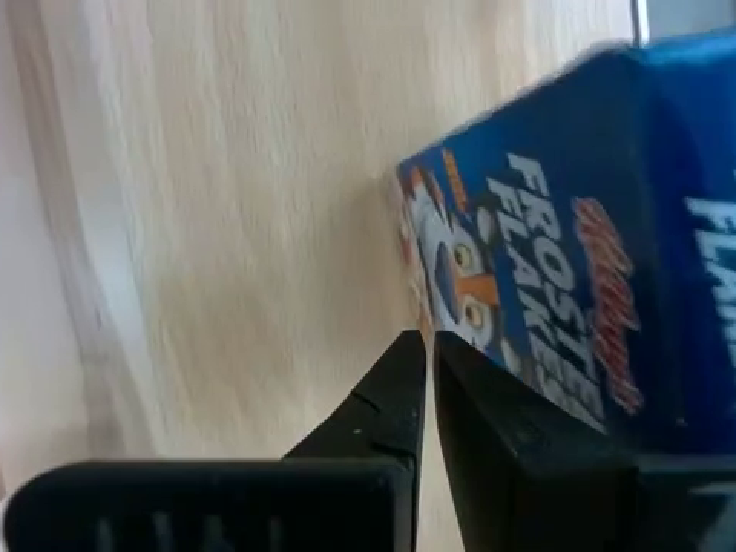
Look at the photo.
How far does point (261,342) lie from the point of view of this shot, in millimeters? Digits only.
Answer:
172
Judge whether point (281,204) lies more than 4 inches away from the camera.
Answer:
yes
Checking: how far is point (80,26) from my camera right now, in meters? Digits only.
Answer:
0.194
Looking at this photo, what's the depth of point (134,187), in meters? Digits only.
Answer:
0.161
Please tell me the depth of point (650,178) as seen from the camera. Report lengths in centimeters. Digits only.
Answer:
6.0
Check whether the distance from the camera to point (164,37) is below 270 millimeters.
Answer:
yes
